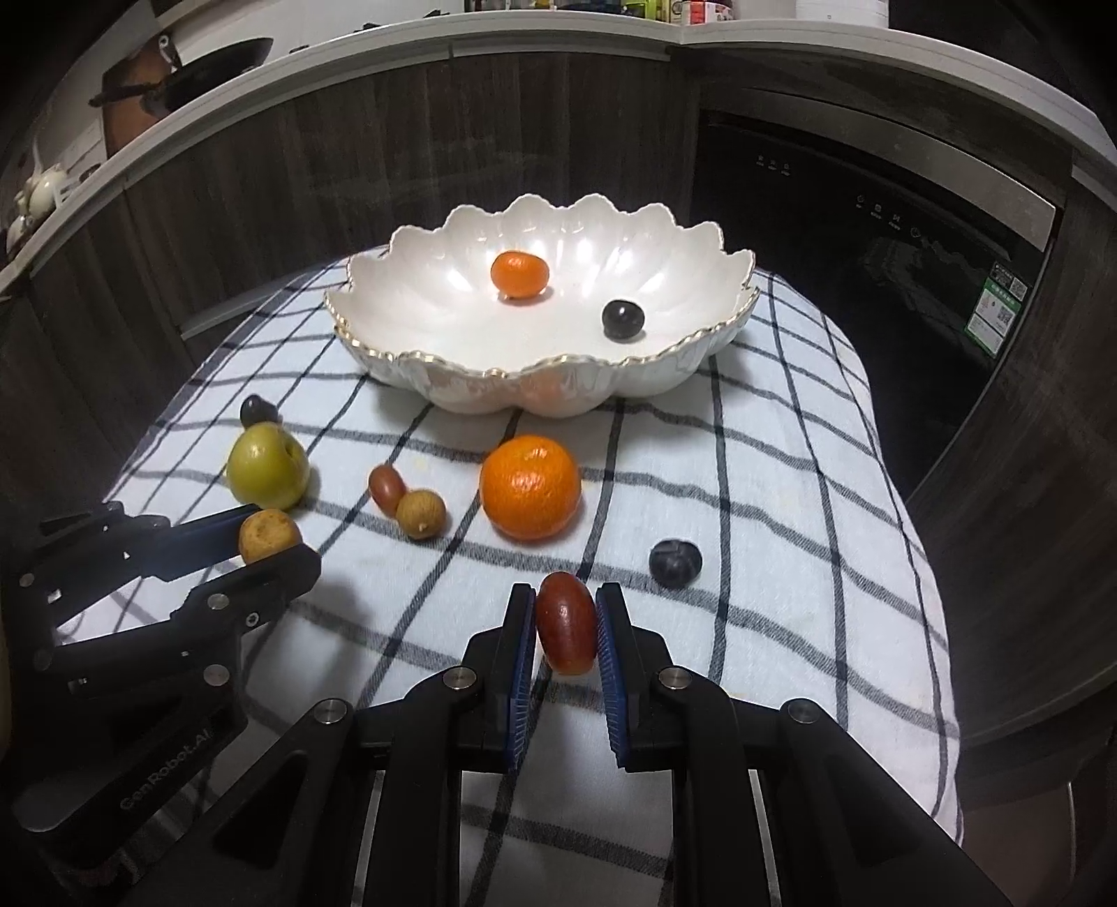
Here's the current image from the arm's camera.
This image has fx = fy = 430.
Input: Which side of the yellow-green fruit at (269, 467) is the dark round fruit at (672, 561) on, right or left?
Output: Right.
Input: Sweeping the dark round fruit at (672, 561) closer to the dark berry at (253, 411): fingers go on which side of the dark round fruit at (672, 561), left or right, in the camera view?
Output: Right.
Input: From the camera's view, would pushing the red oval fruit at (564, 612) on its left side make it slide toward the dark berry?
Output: No.
